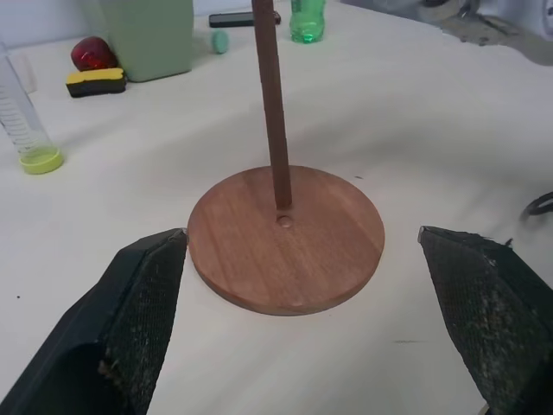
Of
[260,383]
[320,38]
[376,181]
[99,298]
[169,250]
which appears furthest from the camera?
[320,38]

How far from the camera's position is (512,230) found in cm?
26.1

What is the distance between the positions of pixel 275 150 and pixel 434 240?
0.147 metres

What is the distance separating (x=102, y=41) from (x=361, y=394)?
525 millimetres

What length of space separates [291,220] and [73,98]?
0.379m

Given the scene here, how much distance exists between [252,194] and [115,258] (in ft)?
0.666

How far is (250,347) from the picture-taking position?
7.69 inches

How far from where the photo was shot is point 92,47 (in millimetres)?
463

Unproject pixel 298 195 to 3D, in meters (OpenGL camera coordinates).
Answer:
(0.017, 0.010, -0.275)

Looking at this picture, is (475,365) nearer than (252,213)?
Yes

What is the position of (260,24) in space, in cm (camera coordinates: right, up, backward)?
(-0.9, 9.8, -18.1)

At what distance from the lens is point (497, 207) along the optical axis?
0.280 m

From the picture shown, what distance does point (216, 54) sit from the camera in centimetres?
57.4

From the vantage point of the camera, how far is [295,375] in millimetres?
182

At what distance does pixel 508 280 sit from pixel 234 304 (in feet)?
0.571

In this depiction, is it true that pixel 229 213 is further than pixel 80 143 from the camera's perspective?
No

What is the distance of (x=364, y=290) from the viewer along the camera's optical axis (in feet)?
0.731

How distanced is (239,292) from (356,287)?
7.3 centimetres

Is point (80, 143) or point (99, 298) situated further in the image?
point (80, 143)

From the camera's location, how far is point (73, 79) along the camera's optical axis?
1.474 ft

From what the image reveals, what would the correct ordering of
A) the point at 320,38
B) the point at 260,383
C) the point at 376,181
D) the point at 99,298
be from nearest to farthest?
the point at 99,298, the point at 260,383, the point at 376,181, the point at 320,38

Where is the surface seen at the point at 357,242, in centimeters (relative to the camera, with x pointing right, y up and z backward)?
(5.6, -2.4, -23.9)

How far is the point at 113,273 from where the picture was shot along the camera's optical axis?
70 mm
